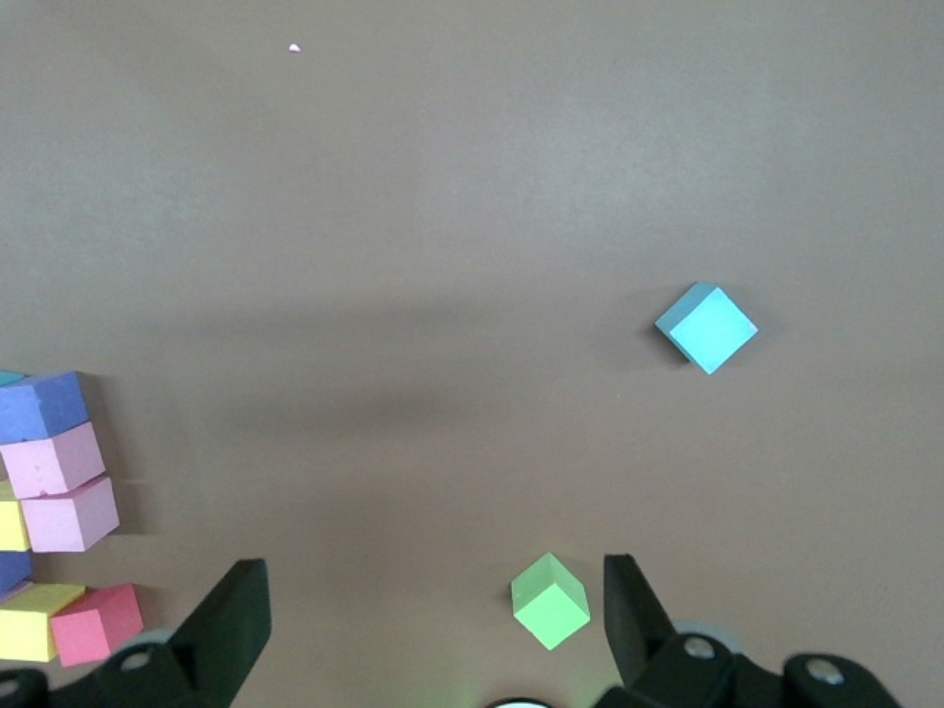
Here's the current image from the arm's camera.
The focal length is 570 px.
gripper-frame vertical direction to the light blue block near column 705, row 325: up
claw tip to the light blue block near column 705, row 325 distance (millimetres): 437
